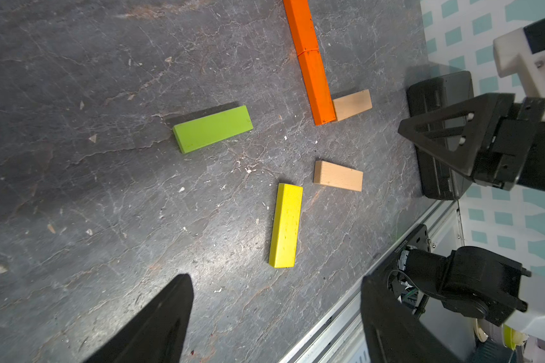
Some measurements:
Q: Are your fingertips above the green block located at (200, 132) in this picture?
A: no
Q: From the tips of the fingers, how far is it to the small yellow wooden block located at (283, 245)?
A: 15.4 cm
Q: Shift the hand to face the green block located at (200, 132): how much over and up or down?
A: 6.8 cm to the left, 2.4 cm up
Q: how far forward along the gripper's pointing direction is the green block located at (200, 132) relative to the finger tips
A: 12.8 cm
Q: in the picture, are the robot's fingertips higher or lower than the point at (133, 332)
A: higher
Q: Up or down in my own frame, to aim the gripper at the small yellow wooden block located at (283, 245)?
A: down
